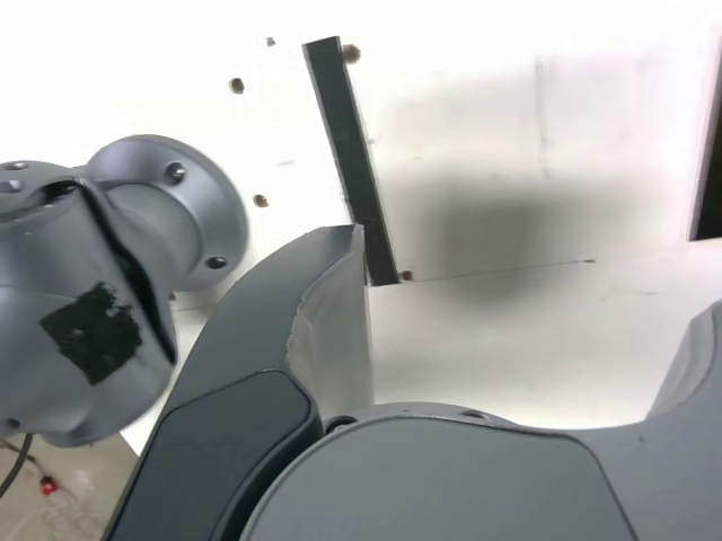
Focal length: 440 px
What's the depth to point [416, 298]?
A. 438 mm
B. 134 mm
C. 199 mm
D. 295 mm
D.
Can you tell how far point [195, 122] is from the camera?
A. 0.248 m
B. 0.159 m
A.
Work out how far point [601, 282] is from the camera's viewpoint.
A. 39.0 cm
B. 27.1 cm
B.
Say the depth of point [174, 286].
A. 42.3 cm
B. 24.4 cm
B.
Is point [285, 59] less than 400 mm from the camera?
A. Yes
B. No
A.
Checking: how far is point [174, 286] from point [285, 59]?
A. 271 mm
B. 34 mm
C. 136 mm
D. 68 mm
C.
